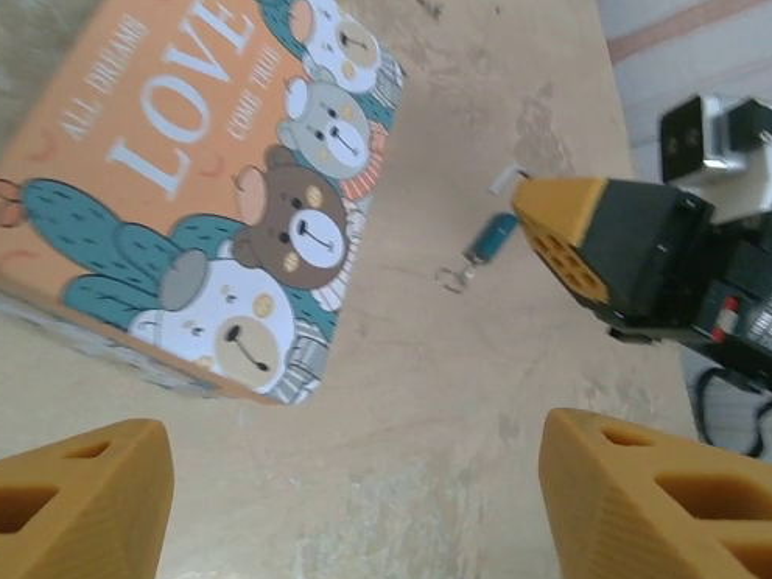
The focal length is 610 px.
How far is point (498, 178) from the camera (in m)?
0.471
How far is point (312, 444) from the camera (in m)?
0.306
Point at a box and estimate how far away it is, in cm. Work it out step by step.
Position in the image: (170, 214)
Endpoints: (56, 76), (350, 272)
Apparent size = sqrt((350 - 56)^2 + (272 - 76)^2) = 353 px
True size ≈ 12.7 cm
Distance from the camera = focal length * true size / apparent size = 610 * 12.7 / 353 = 21.9 cm
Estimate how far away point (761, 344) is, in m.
0.265
